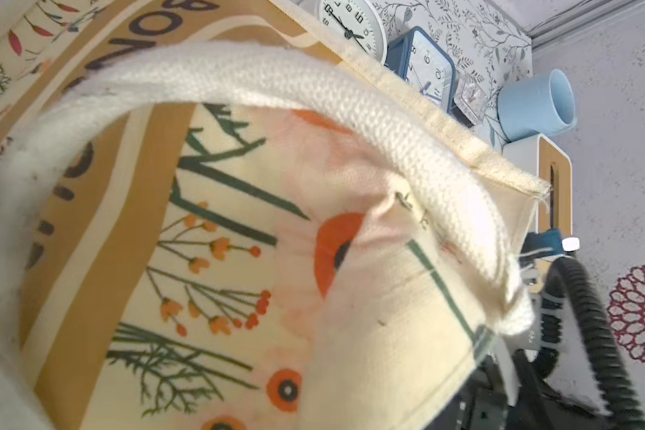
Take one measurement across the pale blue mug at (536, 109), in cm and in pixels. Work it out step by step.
Actual span ≈ 9.0 cm
Opposite edges: (527, 79), (545, 135)
Span in pixels = √((545 - 527)² + (135 - 79)²) = 59 px
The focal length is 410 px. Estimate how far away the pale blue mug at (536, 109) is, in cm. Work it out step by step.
Depth = focal length · actual span / span in pixels = 410 · 9.0 / 59 = 62.5 cm
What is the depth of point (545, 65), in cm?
81.8
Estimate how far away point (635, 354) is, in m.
0.676
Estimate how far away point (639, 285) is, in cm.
68.7
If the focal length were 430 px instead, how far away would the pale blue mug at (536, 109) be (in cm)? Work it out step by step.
Depth = focal length · actual span / span in pixels = 430 · 9.0 / 59 = 65.6 cm
